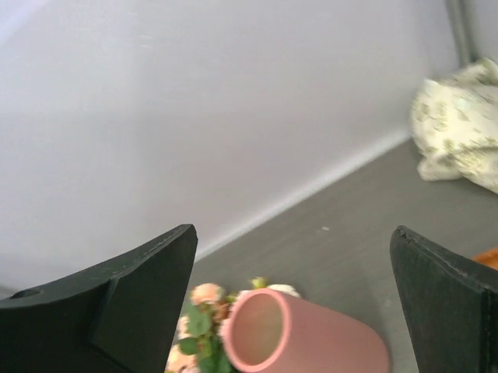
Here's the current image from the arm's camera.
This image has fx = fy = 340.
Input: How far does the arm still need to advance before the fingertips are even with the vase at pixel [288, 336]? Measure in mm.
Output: 23 mm.
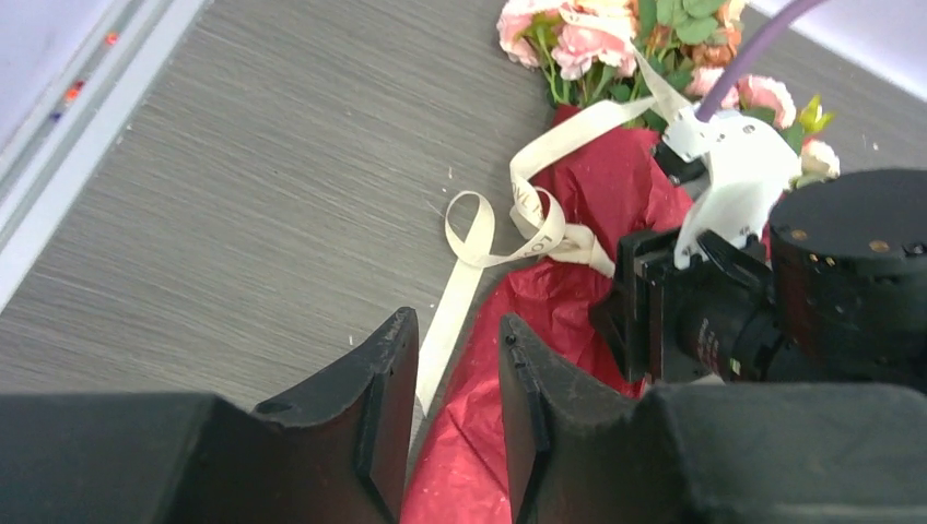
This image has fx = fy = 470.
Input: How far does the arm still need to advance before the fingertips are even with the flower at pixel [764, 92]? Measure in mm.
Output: 328 mm.
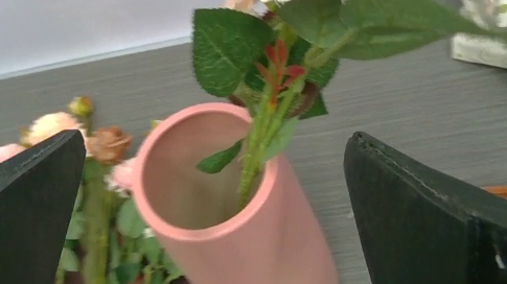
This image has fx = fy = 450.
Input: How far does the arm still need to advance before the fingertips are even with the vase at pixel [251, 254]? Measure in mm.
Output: 8 mm.
